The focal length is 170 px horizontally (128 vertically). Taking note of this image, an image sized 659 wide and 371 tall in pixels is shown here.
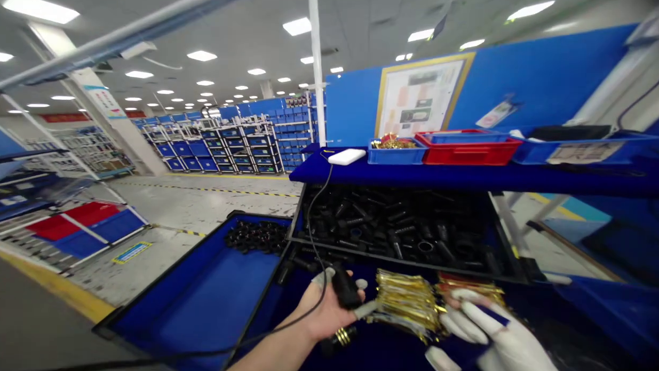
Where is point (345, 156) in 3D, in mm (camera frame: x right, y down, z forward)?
(47, -125, 554)

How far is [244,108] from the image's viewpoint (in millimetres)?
4645

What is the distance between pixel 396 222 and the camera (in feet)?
2.226

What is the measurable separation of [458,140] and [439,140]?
0.037 meters

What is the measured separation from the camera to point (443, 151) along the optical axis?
48.7cm

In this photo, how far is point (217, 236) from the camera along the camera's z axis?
73.8cm

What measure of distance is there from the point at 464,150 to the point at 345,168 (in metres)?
0.352

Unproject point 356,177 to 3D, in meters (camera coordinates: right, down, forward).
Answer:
(0.103, -0.042, 0.698)

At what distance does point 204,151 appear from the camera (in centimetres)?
389.4

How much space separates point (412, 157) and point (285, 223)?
651mm

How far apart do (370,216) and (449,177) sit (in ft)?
1.034

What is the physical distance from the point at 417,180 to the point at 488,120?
0.350m

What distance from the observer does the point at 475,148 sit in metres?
0.469

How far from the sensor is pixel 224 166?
4.092 m

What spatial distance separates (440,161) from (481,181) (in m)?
0.221

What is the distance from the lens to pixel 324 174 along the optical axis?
68.6 centimetres

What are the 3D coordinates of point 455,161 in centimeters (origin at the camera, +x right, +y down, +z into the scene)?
(32.7, -8.7, 51.0)

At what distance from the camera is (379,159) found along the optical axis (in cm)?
52.5
